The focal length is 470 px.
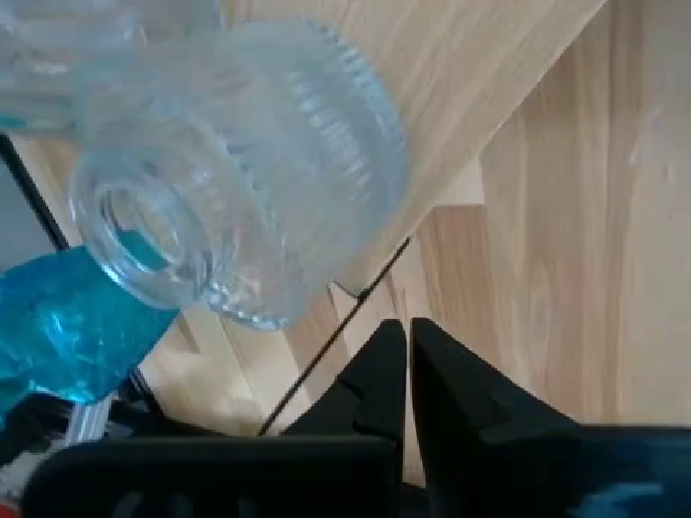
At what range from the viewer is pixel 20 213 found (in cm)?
36.9

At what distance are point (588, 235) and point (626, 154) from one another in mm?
33

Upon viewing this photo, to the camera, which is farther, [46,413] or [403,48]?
[46,413]

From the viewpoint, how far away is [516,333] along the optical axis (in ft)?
0.702

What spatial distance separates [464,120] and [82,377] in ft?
0.738

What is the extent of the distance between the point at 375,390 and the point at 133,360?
230 millimetres

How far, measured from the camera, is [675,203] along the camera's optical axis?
0.156m

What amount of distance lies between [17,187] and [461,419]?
1.295 feet

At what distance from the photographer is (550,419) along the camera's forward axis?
6.0cm

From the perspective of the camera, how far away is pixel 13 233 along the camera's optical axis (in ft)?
1.290

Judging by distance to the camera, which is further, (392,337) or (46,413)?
(46,413)

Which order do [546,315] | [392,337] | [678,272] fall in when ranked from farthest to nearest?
[546,315], [678,272], [392,337]

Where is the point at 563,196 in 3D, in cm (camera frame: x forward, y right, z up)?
(17.2, 8.2, 2.3)

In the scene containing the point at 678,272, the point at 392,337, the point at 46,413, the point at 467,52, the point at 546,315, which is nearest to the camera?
the point at 392,337

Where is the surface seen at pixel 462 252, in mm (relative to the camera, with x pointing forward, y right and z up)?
(205, 52, 3)

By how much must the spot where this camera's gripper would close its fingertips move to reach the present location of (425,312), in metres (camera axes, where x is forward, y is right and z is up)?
(0.123, 0.026, -0.009)

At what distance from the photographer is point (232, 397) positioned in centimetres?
36.7

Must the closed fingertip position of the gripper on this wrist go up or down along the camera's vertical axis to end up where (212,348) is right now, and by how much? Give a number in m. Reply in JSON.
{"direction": "down", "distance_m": 0.047}

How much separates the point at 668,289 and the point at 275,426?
28.1 centimetres

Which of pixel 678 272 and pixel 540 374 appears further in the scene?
pixel 540 374

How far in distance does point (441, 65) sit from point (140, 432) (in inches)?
16.54

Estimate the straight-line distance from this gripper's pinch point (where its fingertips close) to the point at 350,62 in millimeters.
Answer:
79

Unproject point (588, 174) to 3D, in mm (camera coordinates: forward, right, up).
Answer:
(164, 87, 30)

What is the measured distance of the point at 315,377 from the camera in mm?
302

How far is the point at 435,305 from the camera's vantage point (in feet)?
0.745

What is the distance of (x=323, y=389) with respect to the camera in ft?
1.003

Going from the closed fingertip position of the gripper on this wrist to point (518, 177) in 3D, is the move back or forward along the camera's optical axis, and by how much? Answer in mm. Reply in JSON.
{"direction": "forward", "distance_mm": 68}
